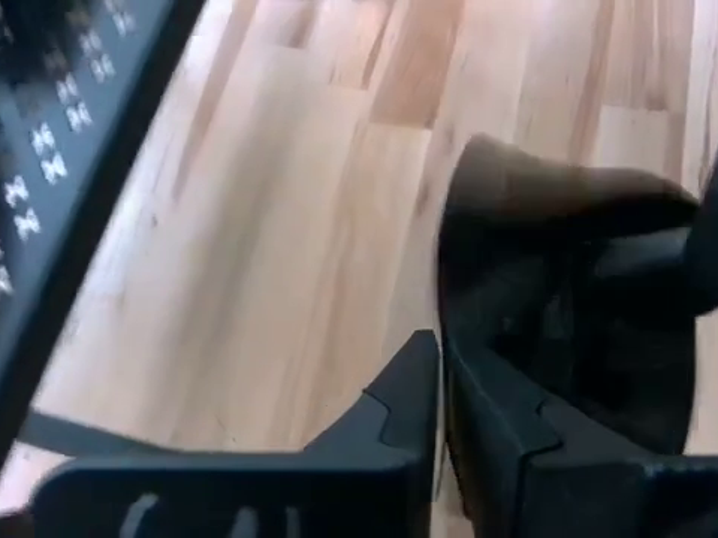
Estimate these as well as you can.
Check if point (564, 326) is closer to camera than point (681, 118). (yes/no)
yes
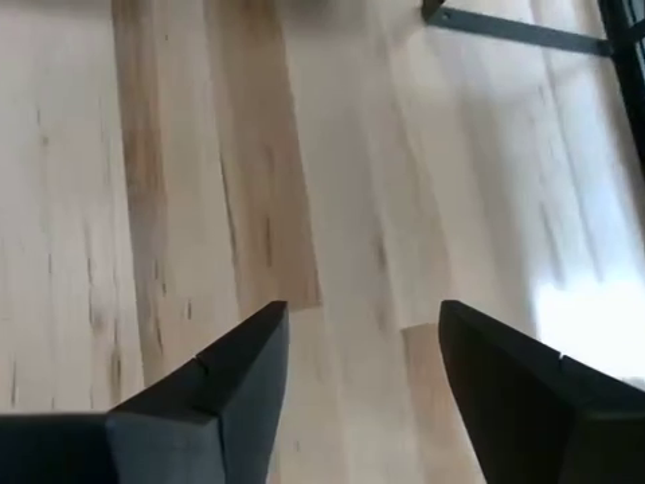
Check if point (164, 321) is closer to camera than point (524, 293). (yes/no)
yes
